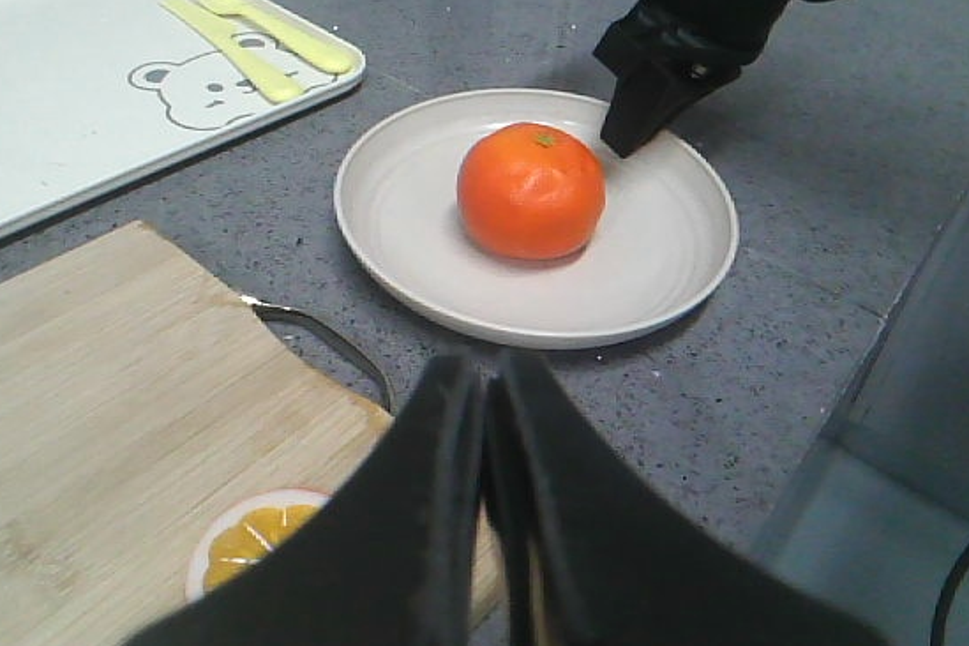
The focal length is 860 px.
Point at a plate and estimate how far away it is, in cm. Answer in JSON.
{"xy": [661, 251], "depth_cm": 44.3}
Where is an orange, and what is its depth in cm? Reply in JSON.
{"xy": [530, 180], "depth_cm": 40.9}
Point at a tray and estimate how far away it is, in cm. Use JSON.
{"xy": [64, 87], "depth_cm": 52.1}
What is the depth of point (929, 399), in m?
1.101
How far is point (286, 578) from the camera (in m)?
0.067
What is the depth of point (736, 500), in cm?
33.0
